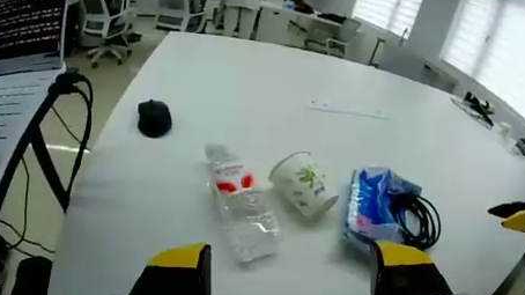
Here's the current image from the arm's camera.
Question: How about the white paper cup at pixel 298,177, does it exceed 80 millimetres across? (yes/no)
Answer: No.

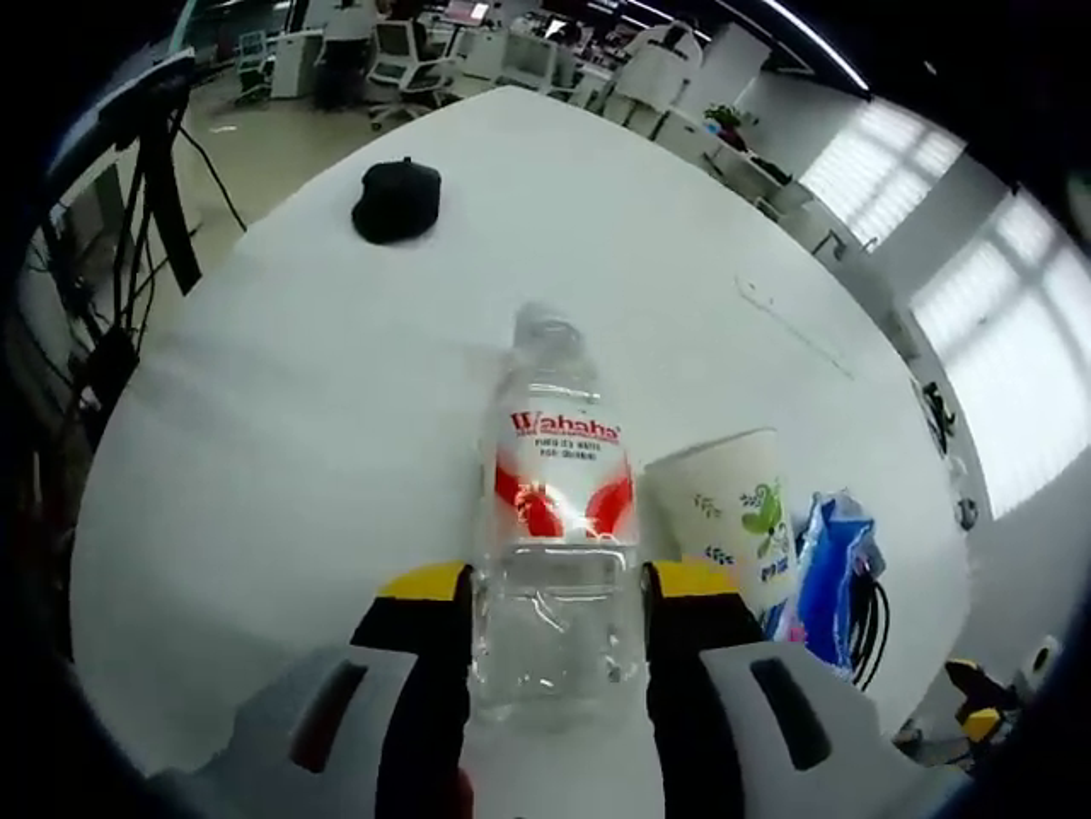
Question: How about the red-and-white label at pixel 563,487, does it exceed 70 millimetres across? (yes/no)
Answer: No.

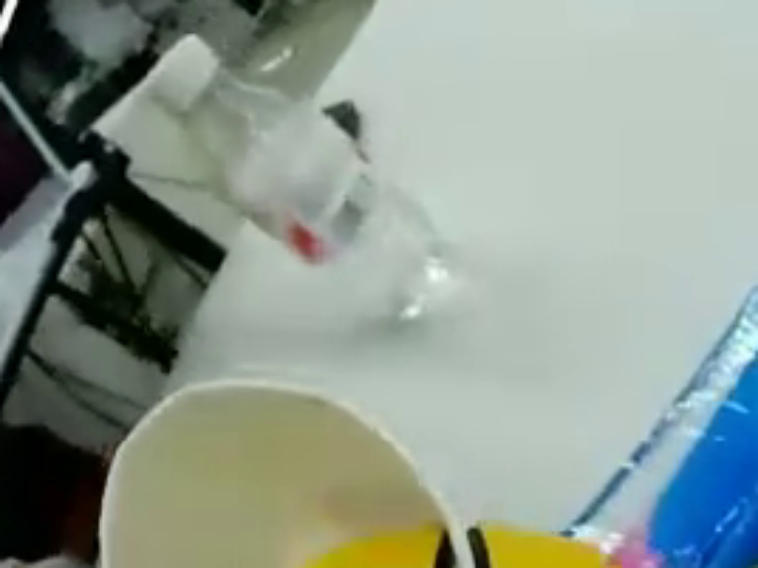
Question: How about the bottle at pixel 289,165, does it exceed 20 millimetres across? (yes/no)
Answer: Yes.

